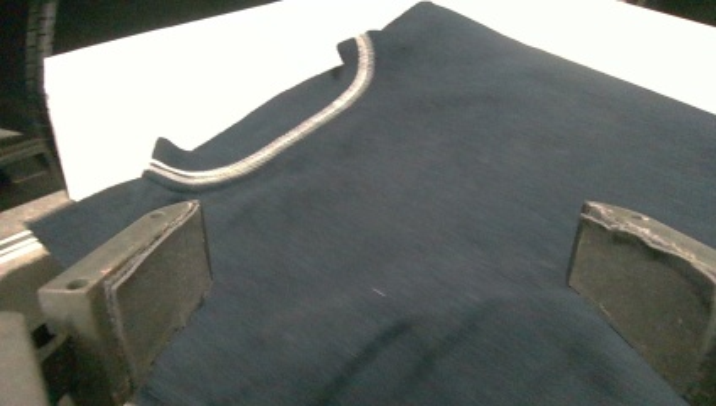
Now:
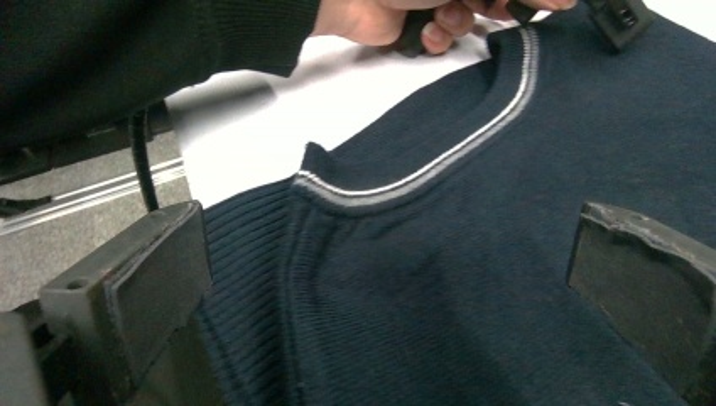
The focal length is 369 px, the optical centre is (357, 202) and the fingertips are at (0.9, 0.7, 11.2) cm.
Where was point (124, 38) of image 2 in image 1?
out of view
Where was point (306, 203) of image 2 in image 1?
[154, 184]
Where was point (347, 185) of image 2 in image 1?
[191, 167]
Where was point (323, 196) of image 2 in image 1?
[170, 178]
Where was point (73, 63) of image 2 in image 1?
out of view
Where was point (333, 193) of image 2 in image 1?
[179, 175]
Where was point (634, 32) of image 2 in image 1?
[450, 33]
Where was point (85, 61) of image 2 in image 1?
out of view
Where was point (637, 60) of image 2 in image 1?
[449, 53]
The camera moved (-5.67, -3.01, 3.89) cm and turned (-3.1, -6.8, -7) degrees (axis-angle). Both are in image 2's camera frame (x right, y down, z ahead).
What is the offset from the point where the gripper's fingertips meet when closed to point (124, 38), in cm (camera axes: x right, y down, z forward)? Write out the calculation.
Match in image 1: out of view, so can't triangulate
Estimated depth ≈ 14.9 cm
Right of the camera = (x - centre x) * depth / focal length = (124 - 357) * 14.9 / 369 = -9.4 cm
Down from the camera = (y - centre y) * depth / focal length = (38 - 202) * 14.9 / 369 = -6.6 cm
From the fingertips = (right, down, depth) - fingertips = (-9.4, -6.6, 14.9) - (0.9, 0.7, 11.2) = (-10.3, -7.3, 3.7) cm
Between the fingers? no
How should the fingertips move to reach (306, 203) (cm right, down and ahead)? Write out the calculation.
Match in image 1: (154, 184)
Lens distortion: small
Corrected for the turn = (154, 184) rotated by (3.1, 6.8, 7) degrees = (211, 145)
Shift in x = 211 - 306 = -95 px
Pixels from centre = 211 - 357 = -146 px
Depth = (focal length * move right - pixels from centre * move ahead) / shift = (369 * (-5.67) - (-146) * 3.89) / (-95) = (-2092.23 - (-567.94)) / (-95) = -1524.29 / (-95) = 16.0 cm
Right of the camera = (x - centre x) * depth / focal length = (306 - 357) * 16.0 / 369 = -2.2 cm
Down from the camera = (y - centre y) * depth / focal length = (203 - 202) * 16.0 / 369 = 0.0 cm
From the fingertips = (right, down, depth) - fingertips = (-2.2, 0.0, 16.0) - (0.9, 0.7, 11.2) = (-3.1, -0.7, 4.8) cm
Between the fingers? no
